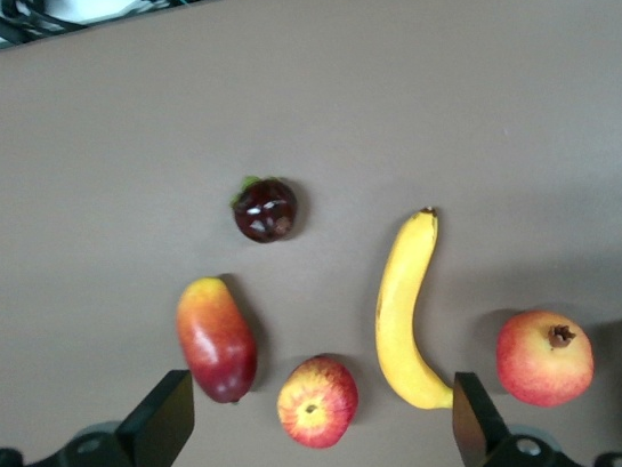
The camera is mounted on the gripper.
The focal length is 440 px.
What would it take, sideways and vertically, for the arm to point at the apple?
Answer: Needs 18mm left and 107mm down to point at the apple.
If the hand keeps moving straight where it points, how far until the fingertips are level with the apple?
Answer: 209mm ahead.
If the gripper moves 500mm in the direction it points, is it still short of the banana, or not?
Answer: Nope.
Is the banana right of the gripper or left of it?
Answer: That's right.
